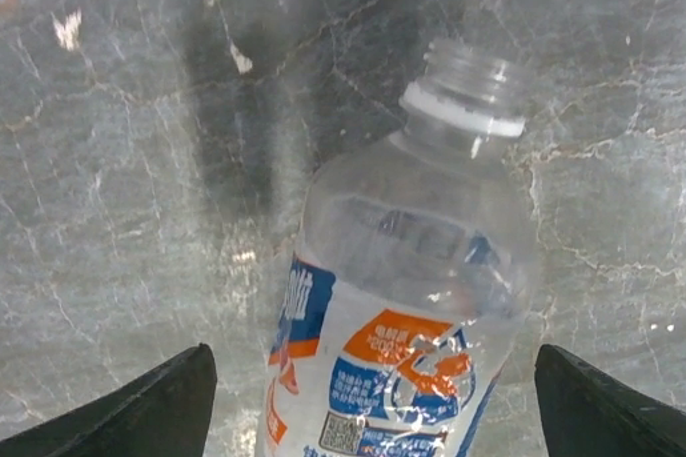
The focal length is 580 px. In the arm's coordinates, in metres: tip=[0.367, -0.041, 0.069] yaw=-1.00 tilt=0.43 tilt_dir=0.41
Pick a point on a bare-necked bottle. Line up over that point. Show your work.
Bare-necked bottle: pixel (396, 353)
Where the gripper would land: (374, 360)
Error right in the image ≈ 0.004 m
Error up in the image ≈ 0.007 m
Image right, in the arm's axes = (cos(yaw), sin(yaw)) = (cos(-1.00), sin(-1.00)) = (0.540, -0.841)
Image up, in the arm's axes = (-sin(yaw), cos(yaw)) = (0.841, 0.540)
Move = error right · image right + error up · image up = 0.004 · (0.540, -0.841) + 0.007 · (0.841, 0.540) = (0.008, 0.000) m
Goal = tip + move = (0.367, -0.041) + (0.008, 0.000) = (0.375, -0.041) m
Length of the move = √(0.008² + 0.000²) = 0.008 m
Lined up already (within 0.02 m)? 0.008 < 0.02, so yes
